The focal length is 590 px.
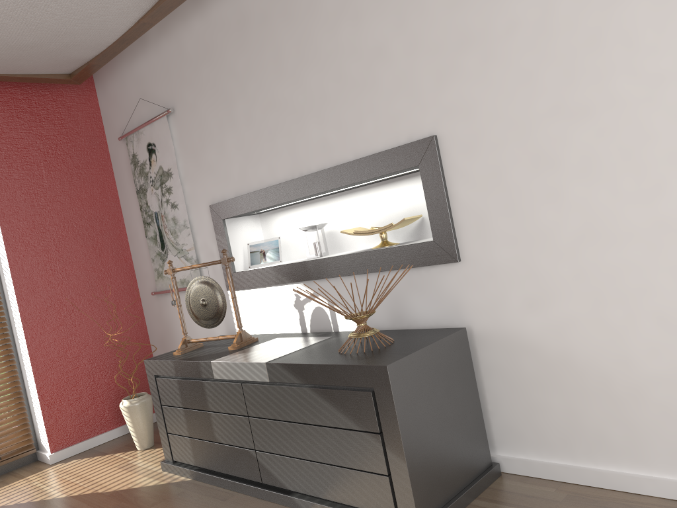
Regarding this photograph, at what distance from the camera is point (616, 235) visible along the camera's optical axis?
6.29 ft

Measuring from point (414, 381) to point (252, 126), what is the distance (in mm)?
1676

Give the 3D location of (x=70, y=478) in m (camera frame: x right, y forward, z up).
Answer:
(-1.52, 3.33, -1.27)

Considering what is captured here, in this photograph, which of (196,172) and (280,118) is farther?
(196,172)

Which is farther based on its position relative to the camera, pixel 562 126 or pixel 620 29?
pixel 562 126

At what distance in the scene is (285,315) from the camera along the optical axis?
3142 millimetres

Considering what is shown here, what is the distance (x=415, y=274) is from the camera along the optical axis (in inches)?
98.5

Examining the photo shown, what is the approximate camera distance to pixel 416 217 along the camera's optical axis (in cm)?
268

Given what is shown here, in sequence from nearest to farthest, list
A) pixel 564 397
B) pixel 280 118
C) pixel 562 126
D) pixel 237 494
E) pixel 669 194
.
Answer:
pixel 669 194
pixel 562 126
pixel 564 397
pixel 237 494
pixel 280 118

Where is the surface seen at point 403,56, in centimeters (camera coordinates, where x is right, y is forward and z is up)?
(26, 236, 80)

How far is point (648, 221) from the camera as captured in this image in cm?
184

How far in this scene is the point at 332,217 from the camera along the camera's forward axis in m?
3.13

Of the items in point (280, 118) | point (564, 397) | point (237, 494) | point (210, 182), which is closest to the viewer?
point (564, 397)

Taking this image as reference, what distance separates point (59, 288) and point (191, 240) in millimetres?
993

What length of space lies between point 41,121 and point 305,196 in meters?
2.15

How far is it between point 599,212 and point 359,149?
1.06 m

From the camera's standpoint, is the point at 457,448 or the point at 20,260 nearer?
the point at 457,448

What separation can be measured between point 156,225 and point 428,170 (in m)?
2.19

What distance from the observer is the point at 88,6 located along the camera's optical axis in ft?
9.11

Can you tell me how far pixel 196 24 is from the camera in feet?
10.7

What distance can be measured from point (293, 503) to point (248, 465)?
1.04ft

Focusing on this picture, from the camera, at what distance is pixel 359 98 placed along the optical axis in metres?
2.55

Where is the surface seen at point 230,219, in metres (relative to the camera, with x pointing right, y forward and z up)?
(-0.63, 3.39, 0.20)
